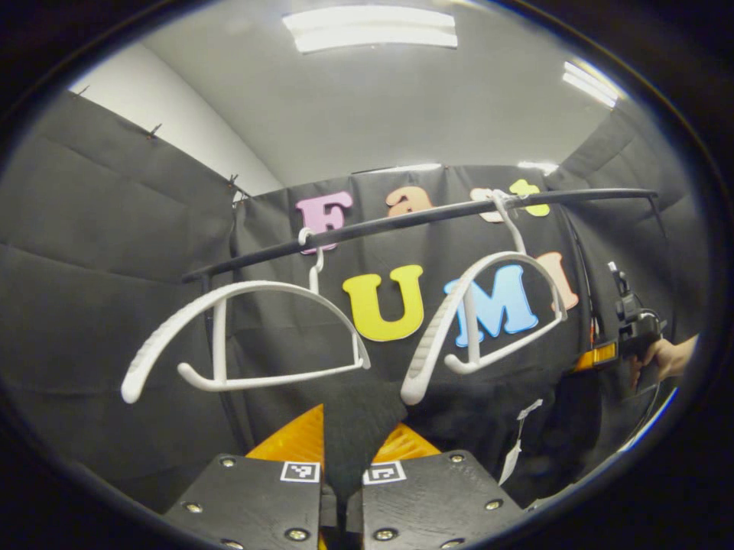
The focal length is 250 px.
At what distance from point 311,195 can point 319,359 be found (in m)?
0.932

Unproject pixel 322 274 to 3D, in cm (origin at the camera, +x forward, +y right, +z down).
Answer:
(105.2, -19.4, -0.2)

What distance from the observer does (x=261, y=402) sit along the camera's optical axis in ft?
2.599

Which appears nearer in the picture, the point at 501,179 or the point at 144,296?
the point at 144,296

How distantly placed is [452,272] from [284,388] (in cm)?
87.2

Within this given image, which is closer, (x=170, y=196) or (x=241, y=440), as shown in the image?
(x=241, y=440)

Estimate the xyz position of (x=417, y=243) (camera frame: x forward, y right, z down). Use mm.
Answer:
(1065, 225, -159)

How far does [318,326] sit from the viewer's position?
3.044 feet

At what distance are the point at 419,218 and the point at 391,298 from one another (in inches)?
28.66

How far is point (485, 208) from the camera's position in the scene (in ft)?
0.887

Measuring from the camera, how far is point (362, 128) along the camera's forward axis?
2.041 m

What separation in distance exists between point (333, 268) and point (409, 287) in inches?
13.34

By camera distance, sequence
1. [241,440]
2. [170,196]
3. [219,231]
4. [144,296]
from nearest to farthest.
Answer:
1. [241,440]
2. [144,296]
3. [170,196]
4. [219,231]

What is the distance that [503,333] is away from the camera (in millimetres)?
872

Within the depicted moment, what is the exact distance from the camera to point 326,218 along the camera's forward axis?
1169 millimetres

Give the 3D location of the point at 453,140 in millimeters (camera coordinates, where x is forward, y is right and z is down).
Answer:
(2182, 982, -1645)

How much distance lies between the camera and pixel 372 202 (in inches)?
46.62

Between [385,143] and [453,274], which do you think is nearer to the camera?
[453,274]

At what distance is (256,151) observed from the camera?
7.031ft

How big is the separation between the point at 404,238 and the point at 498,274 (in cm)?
46.5

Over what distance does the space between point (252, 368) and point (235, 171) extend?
1.802 meters

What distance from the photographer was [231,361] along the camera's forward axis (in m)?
0.825

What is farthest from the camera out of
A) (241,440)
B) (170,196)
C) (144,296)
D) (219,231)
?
(219,231)
